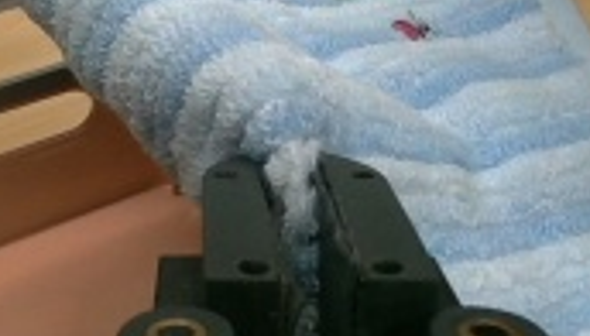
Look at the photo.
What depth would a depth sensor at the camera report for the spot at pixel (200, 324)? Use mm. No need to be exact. 71
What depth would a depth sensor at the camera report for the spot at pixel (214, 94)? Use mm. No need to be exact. 122
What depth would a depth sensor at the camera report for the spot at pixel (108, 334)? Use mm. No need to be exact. 324
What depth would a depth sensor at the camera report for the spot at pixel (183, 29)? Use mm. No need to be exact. 127
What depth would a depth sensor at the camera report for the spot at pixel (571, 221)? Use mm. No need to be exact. 171
